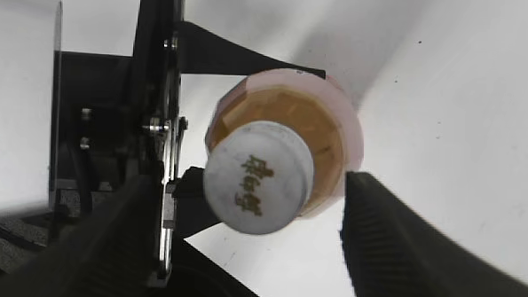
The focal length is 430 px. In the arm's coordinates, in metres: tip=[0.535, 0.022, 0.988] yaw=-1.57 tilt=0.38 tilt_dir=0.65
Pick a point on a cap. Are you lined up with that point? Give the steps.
Cap: at (259, 176)
Going straight down, the gripper lands at: (250, 205)
Gap right in the image ~ 0.002 m
Gap up in the image ~ 0.009 m
Image right, in the arm's axes = (cos(yaw), sin(yaw)) = (cos(-1.57), sin(-1.57)) = (0.001, -1.000)
Image up, in the arm's axes = (-sin(yaw), cos(yaw)) = (1.000, 0.001)
Move = gap right * image right + gap up * image up = 0.002 * (0.001, -1.000) + 0.009 * (1.000, 0.001) = (0.009, -0.002) m
New position = tip + move = (0.535, 0.022) + (0.009, -0.002) = (0.544, 0.020) m
Length of the move = sqrt(0.009**2 + (-0.002)**2) = 0.009 m
Lined up (within 0.02 m)? 0.009 < 0.02, so yes
